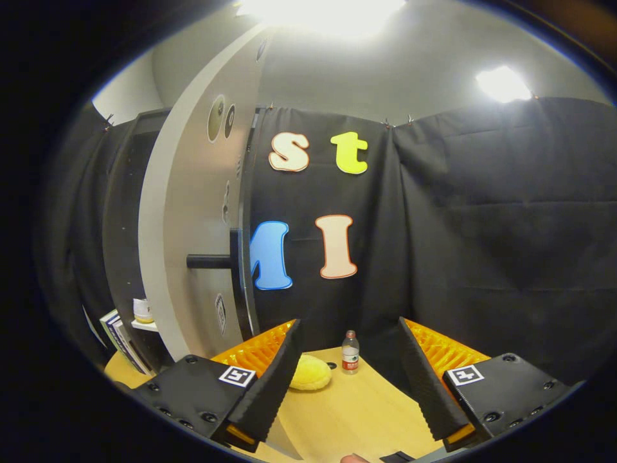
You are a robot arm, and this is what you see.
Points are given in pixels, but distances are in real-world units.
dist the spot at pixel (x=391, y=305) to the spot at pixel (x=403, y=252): 31.2 centimeters.
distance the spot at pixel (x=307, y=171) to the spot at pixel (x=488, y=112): 95.5 centimeters.
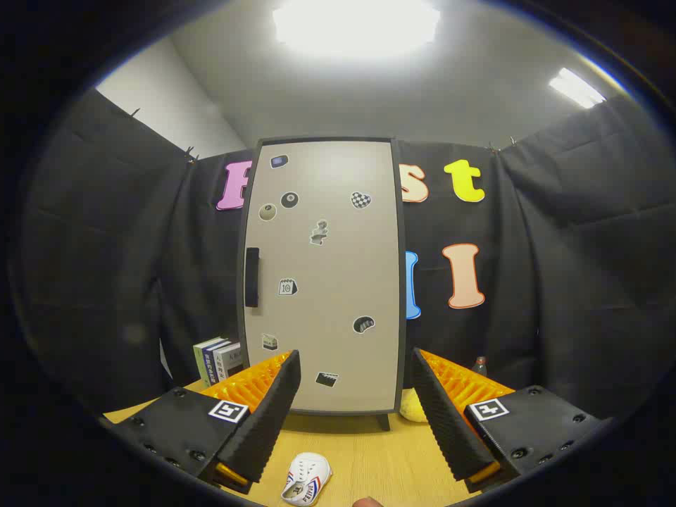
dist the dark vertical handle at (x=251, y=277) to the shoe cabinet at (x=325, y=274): 16.9 centimeters.
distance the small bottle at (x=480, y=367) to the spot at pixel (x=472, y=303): 41.6 centimeters.
